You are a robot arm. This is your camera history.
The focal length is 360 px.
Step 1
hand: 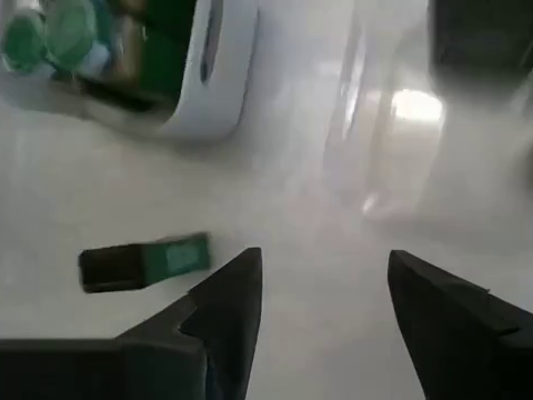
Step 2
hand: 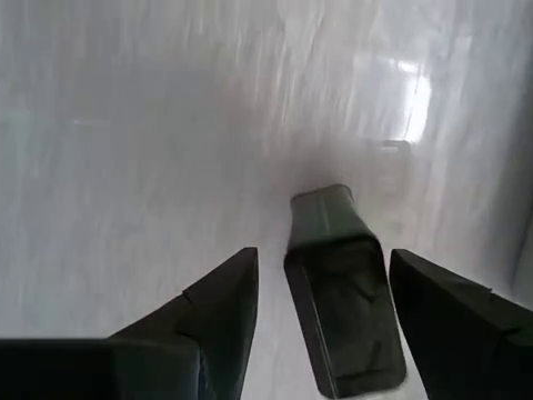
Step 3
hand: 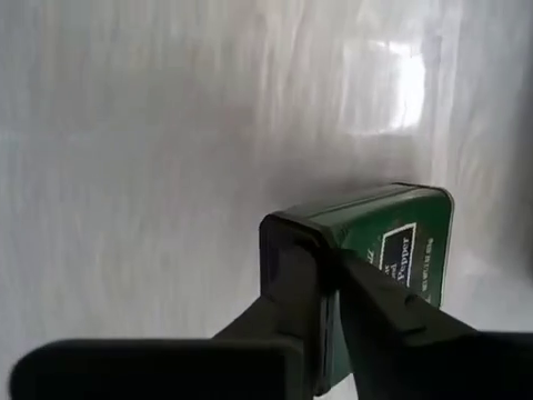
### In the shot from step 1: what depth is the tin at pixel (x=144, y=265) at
Its depth is about 248 millimeters.

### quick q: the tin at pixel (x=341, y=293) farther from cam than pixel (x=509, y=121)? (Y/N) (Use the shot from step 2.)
N.

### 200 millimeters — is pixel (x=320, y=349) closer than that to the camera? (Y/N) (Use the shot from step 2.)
Y.

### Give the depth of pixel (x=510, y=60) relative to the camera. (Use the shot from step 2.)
It's 166 millimeters away.

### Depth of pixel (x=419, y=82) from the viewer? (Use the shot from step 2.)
173 millimeters from the camera.

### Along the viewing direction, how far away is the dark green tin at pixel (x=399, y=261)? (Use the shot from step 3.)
Close to 127 millimeters.

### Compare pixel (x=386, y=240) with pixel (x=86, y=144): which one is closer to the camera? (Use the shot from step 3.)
Pixel (x=386, y=240) is closer.

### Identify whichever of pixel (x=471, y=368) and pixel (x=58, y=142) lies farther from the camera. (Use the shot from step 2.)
Pixel (x=58, y=142) is the farther one.

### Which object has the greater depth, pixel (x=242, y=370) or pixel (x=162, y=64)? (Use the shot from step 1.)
The more distant is pixel (x=162, y=64).

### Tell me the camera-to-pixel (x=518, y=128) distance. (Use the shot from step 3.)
Pixel (x=518, y=128) sits about 160 millimeters away.

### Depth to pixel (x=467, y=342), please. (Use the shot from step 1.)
It's about 64 millimeters away.

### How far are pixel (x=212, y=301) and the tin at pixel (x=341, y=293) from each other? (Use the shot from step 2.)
It comes to 49 millimeters.

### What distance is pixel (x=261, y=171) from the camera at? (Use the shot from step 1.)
Roughly 297 millimeters from the viewpoint.

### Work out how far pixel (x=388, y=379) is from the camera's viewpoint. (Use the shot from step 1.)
About 253 millimeters.

